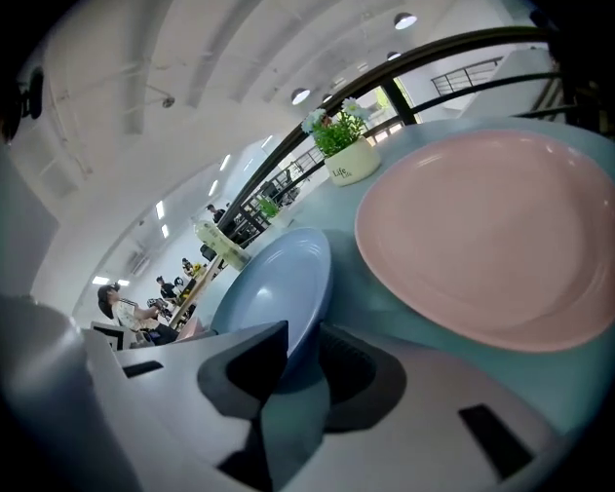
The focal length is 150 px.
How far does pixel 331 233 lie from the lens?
22.8 cm

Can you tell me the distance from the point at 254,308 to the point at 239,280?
0.220 feet

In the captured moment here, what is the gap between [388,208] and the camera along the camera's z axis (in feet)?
0.490

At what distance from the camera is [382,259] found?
10.4 centimetres

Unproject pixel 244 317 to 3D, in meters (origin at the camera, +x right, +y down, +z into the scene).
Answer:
(-0.096, 0.107, 0.199)

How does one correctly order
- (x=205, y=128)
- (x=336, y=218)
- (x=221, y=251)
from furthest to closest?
(x=205, y=128) → (x=221, y=251) → (x=336, y=218)

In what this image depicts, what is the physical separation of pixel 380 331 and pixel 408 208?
12.1 cm

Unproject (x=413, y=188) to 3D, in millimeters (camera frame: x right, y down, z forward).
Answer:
(124, -68, 145)

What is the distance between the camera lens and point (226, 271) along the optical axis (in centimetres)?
57.2

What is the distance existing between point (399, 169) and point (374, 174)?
0.399 feet

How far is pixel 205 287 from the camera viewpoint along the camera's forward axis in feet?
4.102

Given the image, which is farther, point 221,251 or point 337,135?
point 221,251

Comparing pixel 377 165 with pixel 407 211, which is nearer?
pixel 407 211

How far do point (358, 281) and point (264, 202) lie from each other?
0.335 m

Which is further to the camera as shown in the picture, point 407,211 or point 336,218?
point 336,218

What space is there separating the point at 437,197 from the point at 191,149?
11.748 ft

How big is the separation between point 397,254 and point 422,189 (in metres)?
0.095

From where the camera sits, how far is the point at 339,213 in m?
0.258

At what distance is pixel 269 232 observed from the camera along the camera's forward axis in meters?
0.494

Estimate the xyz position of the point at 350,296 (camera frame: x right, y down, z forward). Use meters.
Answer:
(0.038, 0.045, 0.125)

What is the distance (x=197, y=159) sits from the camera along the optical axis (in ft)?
7.265

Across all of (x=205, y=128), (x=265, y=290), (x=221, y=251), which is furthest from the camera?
(x=205, y=128)

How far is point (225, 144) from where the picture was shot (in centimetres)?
270.3
